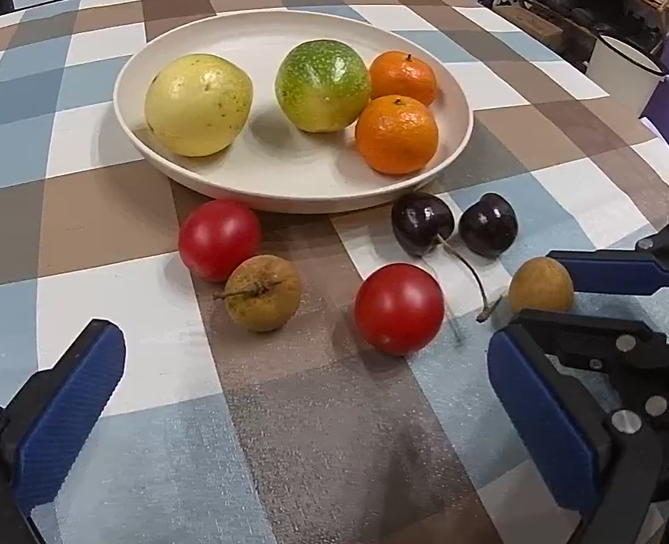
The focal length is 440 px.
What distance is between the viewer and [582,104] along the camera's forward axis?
365 mm

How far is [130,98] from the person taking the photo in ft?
0.76

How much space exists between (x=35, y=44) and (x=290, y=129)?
0.30 meters

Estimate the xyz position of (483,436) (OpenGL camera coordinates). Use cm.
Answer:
(6.0, -6.8, -16.2)

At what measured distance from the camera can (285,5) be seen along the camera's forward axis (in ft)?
1.35

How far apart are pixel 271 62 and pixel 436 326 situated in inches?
9.55

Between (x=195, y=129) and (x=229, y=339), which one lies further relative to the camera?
(x=195, y=129)

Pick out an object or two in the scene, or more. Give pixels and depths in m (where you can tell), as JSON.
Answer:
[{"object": "yellow fruit", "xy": [197, 104], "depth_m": 0.201}, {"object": "cream plate", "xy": [294, 184]}, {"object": "stemmed longan", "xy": [262, 293], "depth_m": 0.165}, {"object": "green fruit", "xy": [321, 86], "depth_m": 0.221}]

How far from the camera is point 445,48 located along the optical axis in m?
0.39

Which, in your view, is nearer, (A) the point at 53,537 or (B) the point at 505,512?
(A) the point at 53,537

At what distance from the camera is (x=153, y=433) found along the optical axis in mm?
150

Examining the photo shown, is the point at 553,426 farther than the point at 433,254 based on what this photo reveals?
No

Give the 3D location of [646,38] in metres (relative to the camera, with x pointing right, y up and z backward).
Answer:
(1.271, 0.843, -1.239)

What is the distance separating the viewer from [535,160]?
28.9 centimetres

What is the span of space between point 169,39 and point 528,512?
0.36m

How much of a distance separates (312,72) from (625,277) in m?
0.19

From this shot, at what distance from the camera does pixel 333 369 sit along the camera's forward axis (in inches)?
6.97

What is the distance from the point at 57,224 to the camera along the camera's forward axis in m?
0.20
